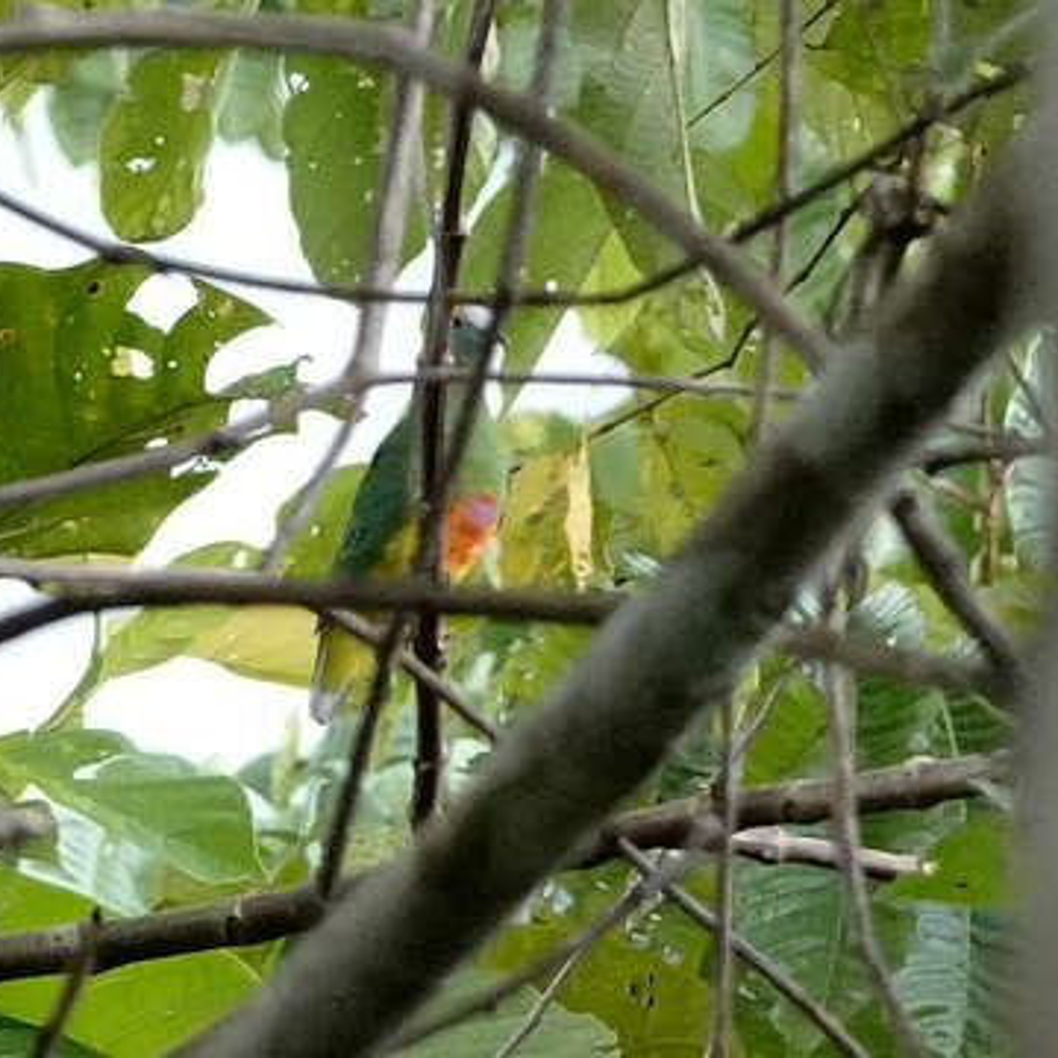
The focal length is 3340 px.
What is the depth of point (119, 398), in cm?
162.2
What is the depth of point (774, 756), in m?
1.55
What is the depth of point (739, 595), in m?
0.84
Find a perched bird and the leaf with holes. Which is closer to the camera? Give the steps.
Perched bird: pixel (398, 515), depth: about 180.6 cm
Leaf with holes: pixel (27, 398), depth: about 162.7 cm
Compare the depths: 162.7 < 180.6
Closer to the camera: leaf with holes
